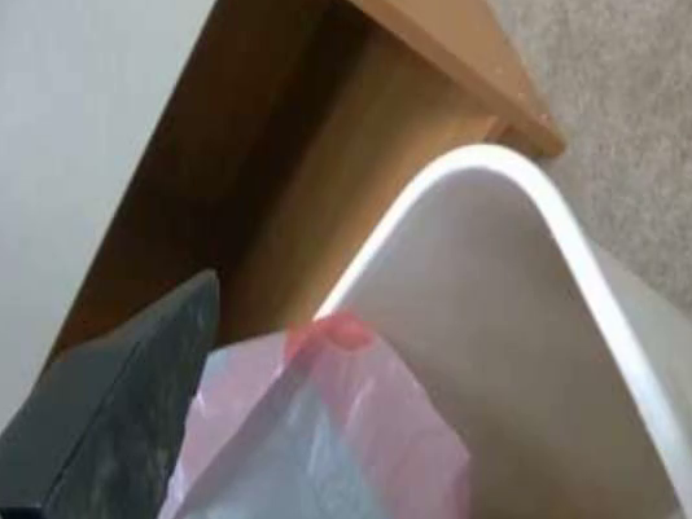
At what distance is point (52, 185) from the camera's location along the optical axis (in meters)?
0.425

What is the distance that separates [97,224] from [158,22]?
0.124 metres

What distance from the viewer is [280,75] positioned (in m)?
0.776

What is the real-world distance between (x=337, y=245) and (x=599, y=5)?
287 millimetres

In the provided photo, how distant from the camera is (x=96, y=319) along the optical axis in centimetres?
65.1

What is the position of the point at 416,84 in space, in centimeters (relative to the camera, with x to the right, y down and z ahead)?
(6.5, -11.9, 56.5)

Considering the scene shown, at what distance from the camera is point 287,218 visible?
69.6 centimetres

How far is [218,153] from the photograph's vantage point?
2.677 feet

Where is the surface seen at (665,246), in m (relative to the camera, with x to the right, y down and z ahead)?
(0.223, -0.006, 0.417)

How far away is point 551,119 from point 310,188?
10.40 inches

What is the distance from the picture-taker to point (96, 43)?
381mm

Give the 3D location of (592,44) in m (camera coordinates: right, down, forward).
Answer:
(0.205, -0.134, 0.499)

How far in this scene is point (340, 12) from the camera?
0.704 meters

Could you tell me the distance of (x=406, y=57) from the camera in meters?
0.588

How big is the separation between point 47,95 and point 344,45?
35.3 centimetres

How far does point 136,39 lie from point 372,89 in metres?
0.279

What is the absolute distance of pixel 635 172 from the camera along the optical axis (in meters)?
0.445

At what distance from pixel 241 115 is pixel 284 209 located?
143 mm
